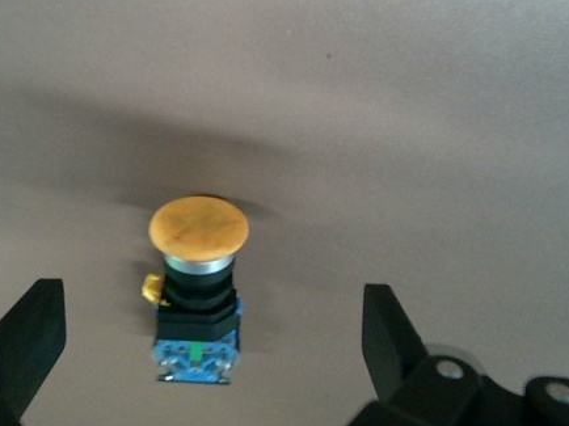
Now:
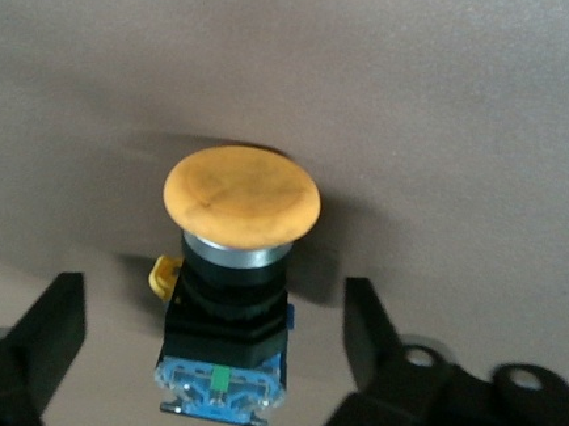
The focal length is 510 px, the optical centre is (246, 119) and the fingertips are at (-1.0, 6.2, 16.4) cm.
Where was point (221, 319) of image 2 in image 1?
[193, 310]
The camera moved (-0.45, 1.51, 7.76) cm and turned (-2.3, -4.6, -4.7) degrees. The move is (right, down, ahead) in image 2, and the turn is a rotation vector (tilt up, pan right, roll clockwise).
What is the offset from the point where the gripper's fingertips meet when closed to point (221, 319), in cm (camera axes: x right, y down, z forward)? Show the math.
In image 1: (193, 310)
Lens distortion: small
With the camera's turn undone = (193, 310) rotated by (2.3, 4.6, 4.7) degrees = (220, 283)
Shift in y = 283 − 319 = -36 px
Pixels from centre = 283 − 119 = 164 px
Depth = (focal length × move down − pixels from centre × move ahead) / shift = (510 × 1.51 − 164 × 7.76) / (-36) = (770.1 − 1272.64) / (-36) = -502.54 / (-36) = 14.0 cm
Right of the camera = (x − centre x) × depth / focal length = (221 − 246) × 14.0 / 510 = -0.7 cm
Down from the camera = (y − centre y) × depth / focal length = (319 − 119) × 14.0 / 510 = 5.5 cm
From the fingertips = (right, down, depth) − fingertips = (-0.7, 5.5, 14.0) − (-1.0, 6.2, 16.4) = (0.3, -0.7, -2.4) cm
Would closing now pinch that exact spot? yes
